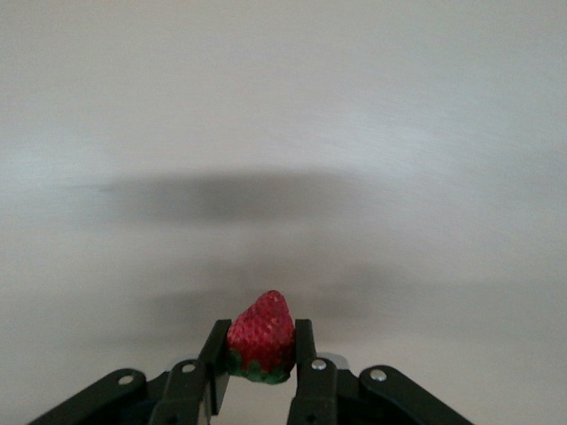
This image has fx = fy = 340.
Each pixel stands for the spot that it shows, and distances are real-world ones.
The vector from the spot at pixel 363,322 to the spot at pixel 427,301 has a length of 4.0 centimetres.
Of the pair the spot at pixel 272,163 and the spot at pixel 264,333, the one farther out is the spot at pixel 272,163.
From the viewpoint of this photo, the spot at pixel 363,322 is 21.1 centimetres away.
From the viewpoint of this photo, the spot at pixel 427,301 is 20.5 centimetres away.
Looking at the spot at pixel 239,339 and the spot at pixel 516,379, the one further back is the spot at pixel 516,379.
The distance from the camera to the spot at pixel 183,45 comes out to 20.1 centimetres.
